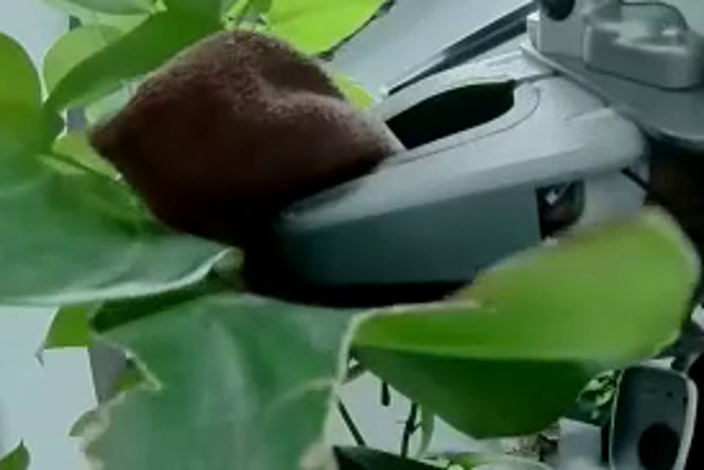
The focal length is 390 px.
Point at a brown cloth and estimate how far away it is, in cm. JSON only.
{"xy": [240, 127], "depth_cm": 8.9}
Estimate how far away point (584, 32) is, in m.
0.089
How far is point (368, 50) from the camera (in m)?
3.718
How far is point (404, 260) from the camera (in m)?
0.096
